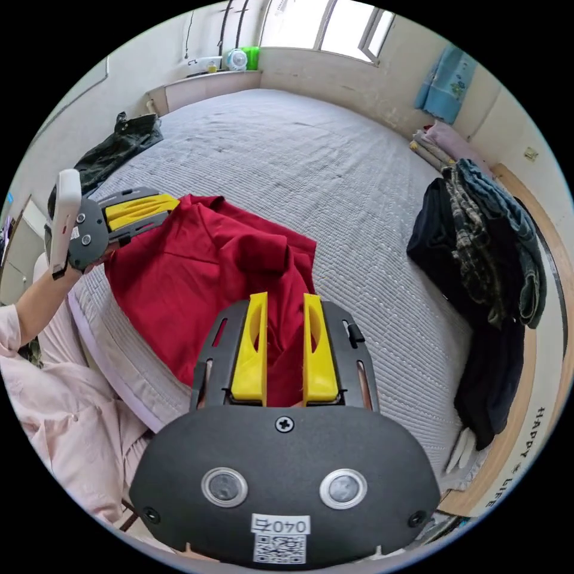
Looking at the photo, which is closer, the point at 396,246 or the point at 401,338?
the point at 401,338

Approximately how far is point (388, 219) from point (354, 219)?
0.367 feet

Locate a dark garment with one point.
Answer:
(113,146)

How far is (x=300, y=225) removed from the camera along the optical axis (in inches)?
12.27

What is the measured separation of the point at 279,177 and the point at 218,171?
16.0 cm

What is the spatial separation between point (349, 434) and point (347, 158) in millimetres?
689

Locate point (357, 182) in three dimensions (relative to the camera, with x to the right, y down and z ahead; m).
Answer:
(0.204, -0.304, 0.410)

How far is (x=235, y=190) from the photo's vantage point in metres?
0.33

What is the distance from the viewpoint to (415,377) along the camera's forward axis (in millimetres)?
228

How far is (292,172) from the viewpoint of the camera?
38.3 centimetres

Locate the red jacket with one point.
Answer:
(203, 281)

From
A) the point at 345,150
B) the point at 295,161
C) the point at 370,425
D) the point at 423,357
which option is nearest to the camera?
the point at 370,425

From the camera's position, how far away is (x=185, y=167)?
34.9 cm

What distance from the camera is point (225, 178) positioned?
342mm

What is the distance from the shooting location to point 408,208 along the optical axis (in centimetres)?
41.2

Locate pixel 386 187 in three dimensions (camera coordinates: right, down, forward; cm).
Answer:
(32.2, -32.8, 43.4)

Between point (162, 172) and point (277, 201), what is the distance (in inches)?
14.35

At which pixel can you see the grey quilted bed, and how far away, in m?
(334, 155), 0.460 m

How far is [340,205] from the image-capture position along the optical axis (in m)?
0.36

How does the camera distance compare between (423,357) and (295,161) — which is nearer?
(423,357)
